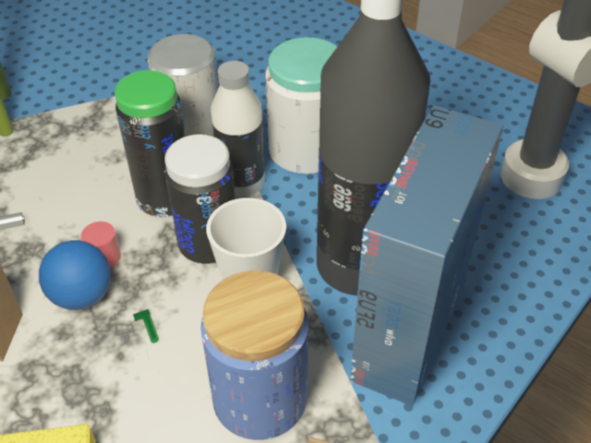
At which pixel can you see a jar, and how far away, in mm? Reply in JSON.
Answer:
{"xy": [256, 353], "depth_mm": 567}

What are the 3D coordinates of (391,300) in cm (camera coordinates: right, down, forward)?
(7.3, 6.0, 59.4)

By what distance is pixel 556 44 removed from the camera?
73.0 centimetres

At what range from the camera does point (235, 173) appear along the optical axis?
833mm

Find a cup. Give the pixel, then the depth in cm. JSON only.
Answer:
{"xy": [247, 236], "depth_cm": 76.6}

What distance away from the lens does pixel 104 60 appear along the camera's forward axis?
1031 mm

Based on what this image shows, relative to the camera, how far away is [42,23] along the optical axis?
3.577 ft

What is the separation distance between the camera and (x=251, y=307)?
59.0 centimetres

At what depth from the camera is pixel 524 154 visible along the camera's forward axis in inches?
32.97

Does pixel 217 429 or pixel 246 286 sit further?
pixel 217 429

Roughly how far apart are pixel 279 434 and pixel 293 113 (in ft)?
1.089

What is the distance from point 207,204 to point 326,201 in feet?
0.371

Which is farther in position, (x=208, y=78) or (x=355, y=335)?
(x=208, y=78)

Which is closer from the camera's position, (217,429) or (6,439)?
(6,439)

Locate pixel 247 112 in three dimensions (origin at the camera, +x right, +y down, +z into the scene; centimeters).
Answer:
(-4.8, -10.9, 78.0)

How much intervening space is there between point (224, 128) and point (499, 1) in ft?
6.092

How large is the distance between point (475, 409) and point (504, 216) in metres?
0.240

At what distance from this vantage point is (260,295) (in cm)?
59.8

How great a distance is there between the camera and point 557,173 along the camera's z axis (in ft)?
2.733
